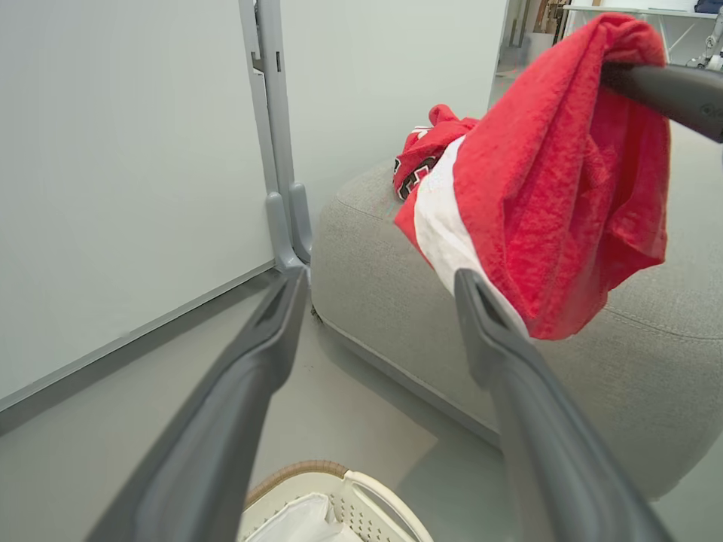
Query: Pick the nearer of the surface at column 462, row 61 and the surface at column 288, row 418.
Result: The surface at column 288, row 418.
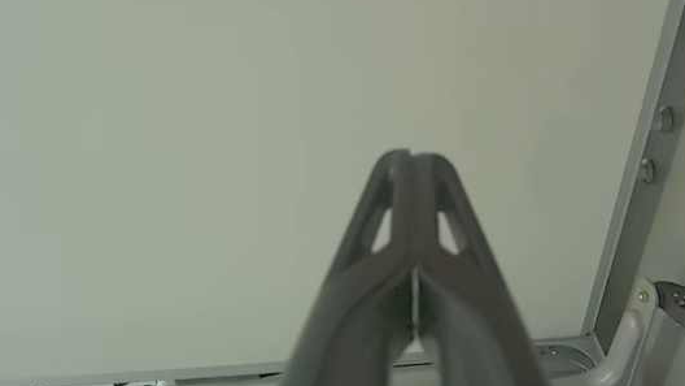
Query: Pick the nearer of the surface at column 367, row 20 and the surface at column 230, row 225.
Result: The surface at column 367, row 20.
